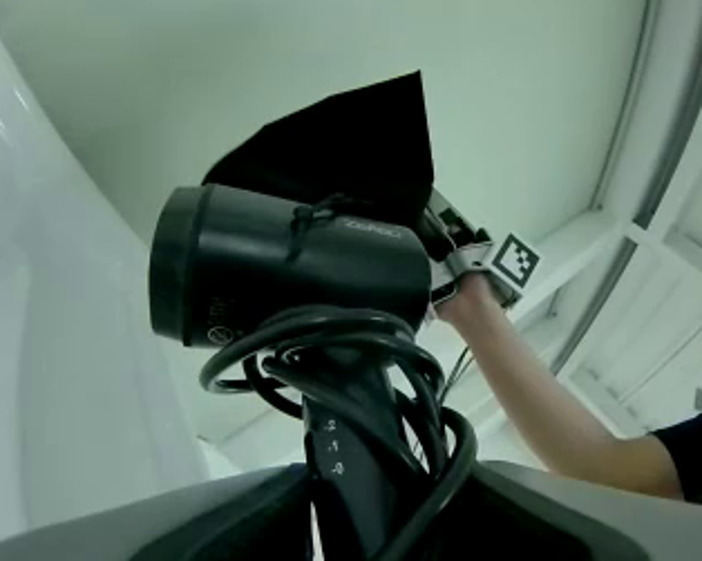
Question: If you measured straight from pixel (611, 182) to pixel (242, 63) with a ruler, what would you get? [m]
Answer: Roughly 1.621 m.

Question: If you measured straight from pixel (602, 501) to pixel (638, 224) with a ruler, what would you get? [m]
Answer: Roughly 1.914 m.

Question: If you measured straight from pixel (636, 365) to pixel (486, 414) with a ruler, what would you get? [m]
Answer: Roughly 1.218 m.

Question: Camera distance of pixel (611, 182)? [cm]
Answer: The camera is 130.7 cm from pixel (611, 182).

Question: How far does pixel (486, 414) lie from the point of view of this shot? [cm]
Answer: Close to 251.7 cm.

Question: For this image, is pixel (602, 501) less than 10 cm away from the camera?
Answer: yes

